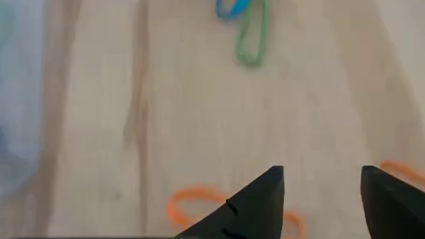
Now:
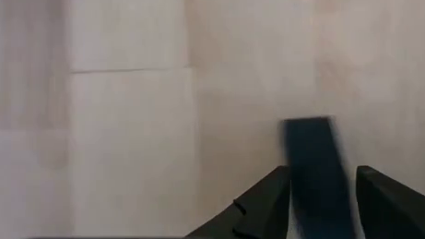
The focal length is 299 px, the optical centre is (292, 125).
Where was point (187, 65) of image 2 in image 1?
out of view
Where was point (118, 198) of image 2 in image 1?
out of view
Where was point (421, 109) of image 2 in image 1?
out of view
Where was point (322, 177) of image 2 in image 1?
out of view
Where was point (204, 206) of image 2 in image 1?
out of view
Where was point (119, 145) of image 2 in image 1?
out of view
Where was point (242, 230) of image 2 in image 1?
on the gripper
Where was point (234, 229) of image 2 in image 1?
on the gripper
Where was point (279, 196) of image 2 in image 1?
on the gripper
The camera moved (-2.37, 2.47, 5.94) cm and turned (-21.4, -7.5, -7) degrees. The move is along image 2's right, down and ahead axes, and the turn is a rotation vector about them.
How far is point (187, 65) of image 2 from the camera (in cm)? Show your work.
Same point in image 1: out of view, so can't triangulate
Depth ≈ 11.8 cm
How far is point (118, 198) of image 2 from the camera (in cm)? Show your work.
Same point in image 1: out of view, so can't triangulate
Depth ≈ 11.5 cm
